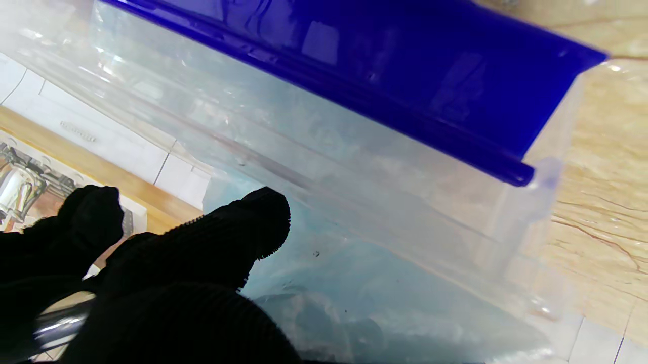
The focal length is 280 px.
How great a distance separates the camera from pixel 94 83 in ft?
1.603

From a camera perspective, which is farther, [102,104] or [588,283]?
[102,104]

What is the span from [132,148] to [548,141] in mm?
556

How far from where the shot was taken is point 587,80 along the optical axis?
0.077 m

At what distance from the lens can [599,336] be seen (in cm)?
34.6

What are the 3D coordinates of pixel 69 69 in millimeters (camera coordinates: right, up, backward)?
(-450, 223, -496)

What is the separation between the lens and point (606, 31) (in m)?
0.064

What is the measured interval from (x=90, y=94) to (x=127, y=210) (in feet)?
0.744

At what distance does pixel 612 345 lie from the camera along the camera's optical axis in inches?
13.49

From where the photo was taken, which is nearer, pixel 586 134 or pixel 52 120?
pixel 586 134

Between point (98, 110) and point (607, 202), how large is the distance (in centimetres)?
65.3

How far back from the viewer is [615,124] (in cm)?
8.5

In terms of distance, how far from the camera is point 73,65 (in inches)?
19.14

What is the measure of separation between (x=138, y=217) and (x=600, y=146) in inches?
21.26

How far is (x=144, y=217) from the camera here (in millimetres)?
457

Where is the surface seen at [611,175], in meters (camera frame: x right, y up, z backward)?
(0.114, 0.006, -0.105)

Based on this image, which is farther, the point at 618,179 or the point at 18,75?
the point at 18,75

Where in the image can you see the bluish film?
(354, 283)
